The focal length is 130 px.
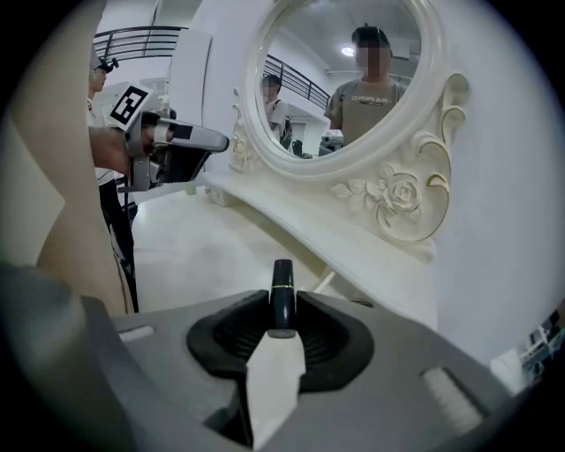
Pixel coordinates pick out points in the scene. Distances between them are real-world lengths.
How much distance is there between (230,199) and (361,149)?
407 millimetres

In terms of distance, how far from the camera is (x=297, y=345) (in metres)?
0.156

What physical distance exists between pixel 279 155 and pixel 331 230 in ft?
0.794

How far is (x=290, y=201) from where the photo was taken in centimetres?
33.0

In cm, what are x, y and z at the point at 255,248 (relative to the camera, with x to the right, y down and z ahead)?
(-6.6, 5.6, 31.5)

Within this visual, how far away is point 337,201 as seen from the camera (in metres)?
0.281

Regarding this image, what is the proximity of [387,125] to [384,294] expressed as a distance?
9.87 inches

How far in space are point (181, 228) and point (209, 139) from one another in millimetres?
300

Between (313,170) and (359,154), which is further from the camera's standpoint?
(313,170)

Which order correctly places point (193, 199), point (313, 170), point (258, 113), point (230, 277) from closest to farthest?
point (230, 277), point (313, 170), point (258, 113), point (193, 199)

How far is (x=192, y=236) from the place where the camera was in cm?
32.1

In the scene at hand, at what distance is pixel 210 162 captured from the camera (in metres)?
0.872

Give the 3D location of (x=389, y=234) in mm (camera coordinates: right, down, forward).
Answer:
(205, 18, 218)

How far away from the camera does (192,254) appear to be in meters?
0.272

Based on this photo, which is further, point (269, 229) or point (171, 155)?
point (269, 229)

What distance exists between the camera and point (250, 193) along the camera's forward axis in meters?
0.342

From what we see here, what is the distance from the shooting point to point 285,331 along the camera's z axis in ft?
0.281
